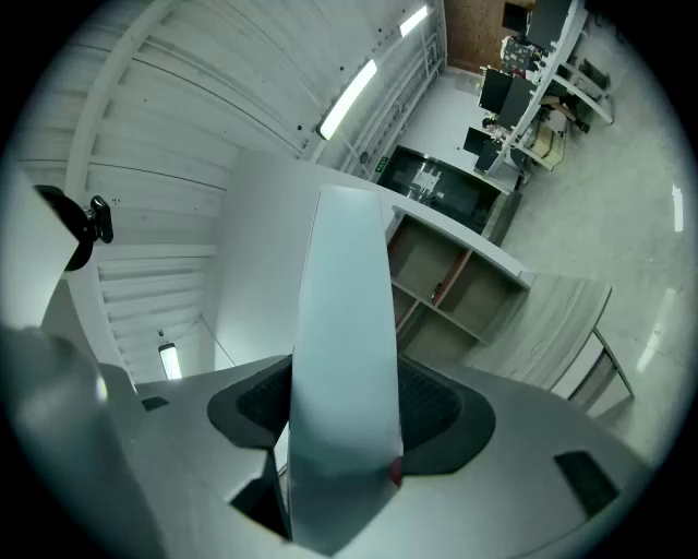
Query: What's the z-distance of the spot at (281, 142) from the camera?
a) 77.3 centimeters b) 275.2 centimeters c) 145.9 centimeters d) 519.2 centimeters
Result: c
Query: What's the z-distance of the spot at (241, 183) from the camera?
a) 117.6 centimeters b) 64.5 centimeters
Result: a
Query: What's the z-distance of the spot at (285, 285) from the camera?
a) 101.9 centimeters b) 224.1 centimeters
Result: a
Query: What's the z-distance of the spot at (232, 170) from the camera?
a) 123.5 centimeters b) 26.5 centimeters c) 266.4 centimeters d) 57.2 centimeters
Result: a
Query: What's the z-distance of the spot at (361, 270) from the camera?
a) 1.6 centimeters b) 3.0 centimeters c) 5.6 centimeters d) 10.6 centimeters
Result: d
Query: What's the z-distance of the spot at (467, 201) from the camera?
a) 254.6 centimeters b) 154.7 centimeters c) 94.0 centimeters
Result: a
